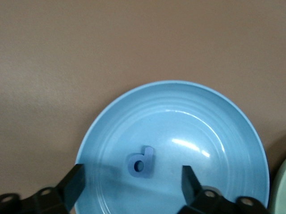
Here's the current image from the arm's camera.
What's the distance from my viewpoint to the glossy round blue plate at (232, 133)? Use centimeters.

19.5 cm

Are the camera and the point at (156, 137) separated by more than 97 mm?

yes

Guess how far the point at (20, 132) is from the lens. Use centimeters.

18.1 cm

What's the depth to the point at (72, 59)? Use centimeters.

19.6 cm

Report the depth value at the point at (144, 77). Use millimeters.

204 mm

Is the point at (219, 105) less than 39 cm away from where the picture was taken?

yes

